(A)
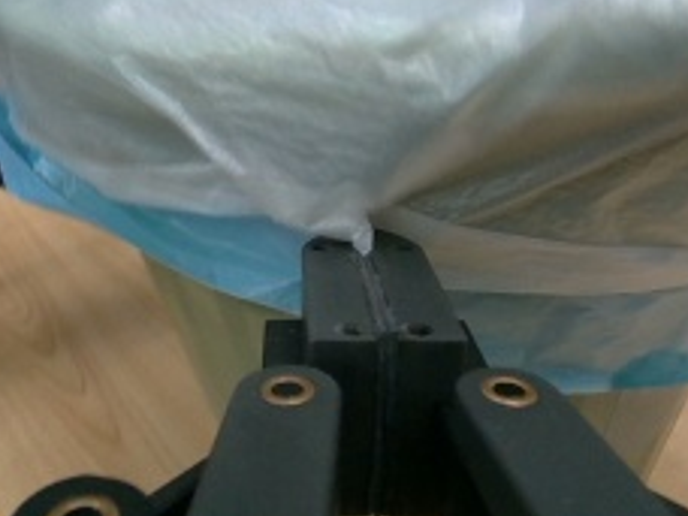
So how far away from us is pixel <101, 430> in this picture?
about 292 millimeters
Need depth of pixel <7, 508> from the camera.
about 264 millimeters
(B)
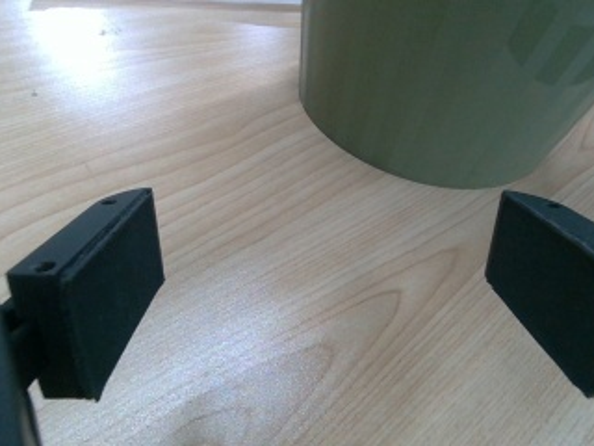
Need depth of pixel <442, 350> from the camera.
about 154 millimeters
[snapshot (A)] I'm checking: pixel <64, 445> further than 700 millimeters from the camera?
nope
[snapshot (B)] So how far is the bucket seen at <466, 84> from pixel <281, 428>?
about 150 millimeters
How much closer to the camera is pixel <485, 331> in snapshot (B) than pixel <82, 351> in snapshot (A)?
175 millimeters
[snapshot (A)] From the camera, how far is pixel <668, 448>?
about 262 millimeters
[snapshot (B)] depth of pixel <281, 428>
about 131 millimeters
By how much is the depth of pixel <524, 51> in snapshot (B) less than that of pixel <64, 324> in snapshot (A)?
203 millimeters
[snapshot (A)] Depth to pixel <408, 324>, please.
about 81 millimeters
